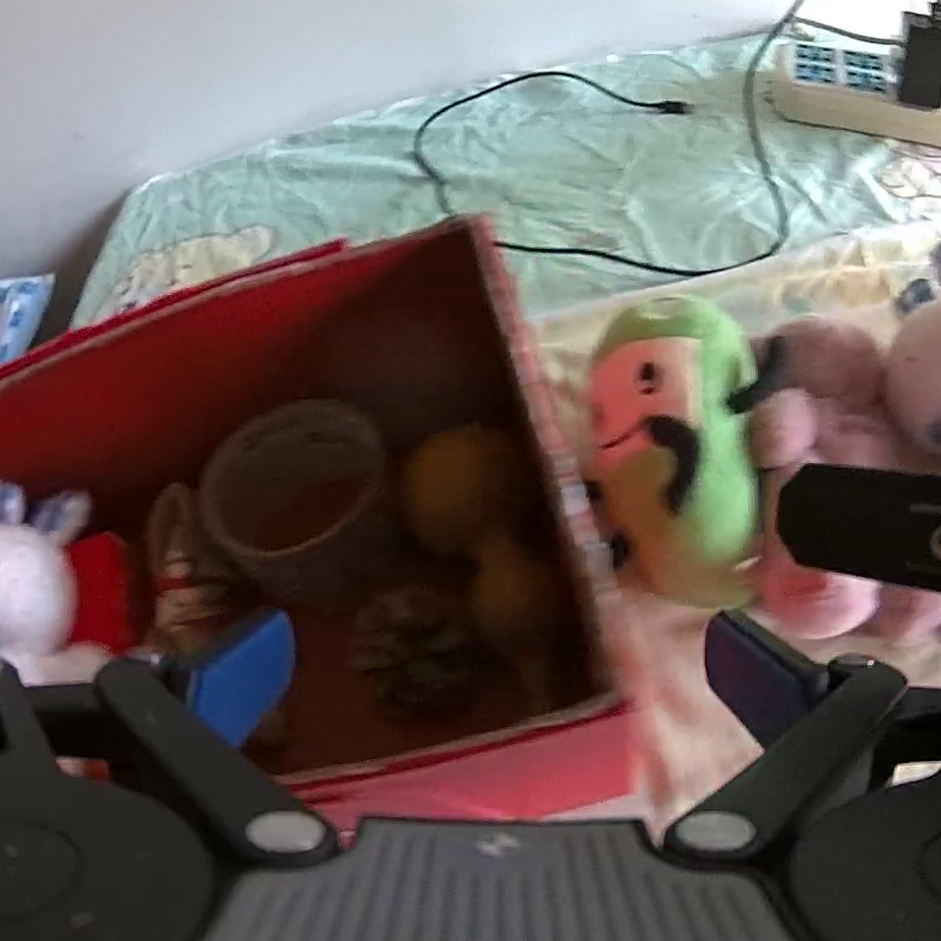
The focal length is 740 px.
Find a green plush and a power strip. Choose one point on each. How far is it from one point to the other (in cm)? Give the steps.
Green plush: at (675, 379), depth: about 27.3 cm
Power strip: at (838, 86), depth: about 45.8 cm
Offset across the image: about 30.1 cm
Depth offset = 45.8 - 27.3 = 18.5 cm
Straight-line distance = sqrt(offset across the image^2 + depth offset^2) = sqrt(30.1^2 + 18.5^2) = 35.3 cm
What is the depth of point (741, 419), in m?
0.271
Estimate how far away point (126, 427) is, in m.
0.297
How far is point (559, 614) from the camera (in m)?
0.266
